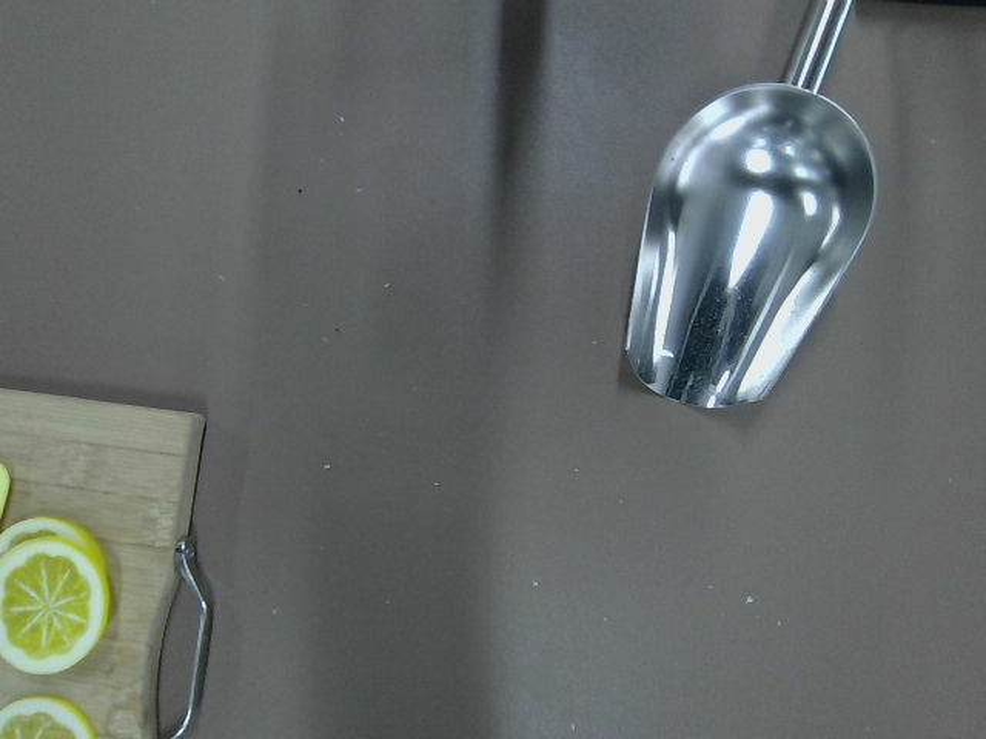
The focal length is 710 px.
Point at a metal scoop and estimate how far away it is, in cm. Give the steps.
Pixel: (764, 183)
Opposite edges: (669, 147), (852, 255)
Apparent size = sqrt((852 - 669)^2 + (255 - 147)^2) = 212 px
True size ≈ 9.7 cm
Depth = focal length * true size / apparent size = 710 * 9.7 / 212 = 32.5 cm
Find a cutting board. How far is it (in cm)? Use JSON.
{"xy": [111, 468], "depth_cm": 34.5}
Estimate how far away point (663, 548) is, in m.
0.348
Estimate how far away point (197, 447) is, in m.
0.355
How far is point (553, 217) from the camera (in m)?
0.364
